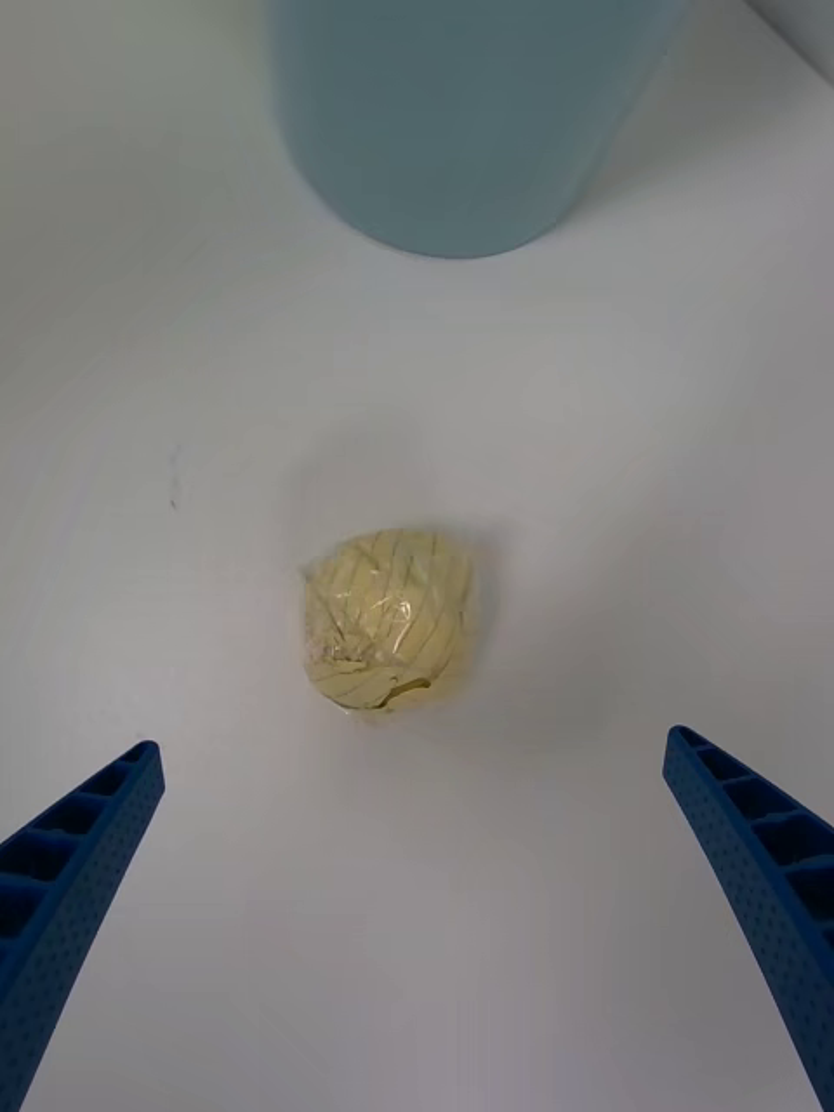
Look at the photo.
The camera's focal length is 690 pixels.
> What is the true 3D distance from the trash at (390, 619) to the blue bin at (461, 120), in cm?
15.9 cm
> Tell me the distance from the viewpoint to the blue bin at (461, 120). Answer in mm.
I'd estimate 212 mm.
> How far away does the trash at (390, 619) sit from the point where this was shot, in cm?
Somewhere near 22.3 cm.
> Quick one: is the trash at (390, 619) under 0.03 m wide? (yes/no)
No
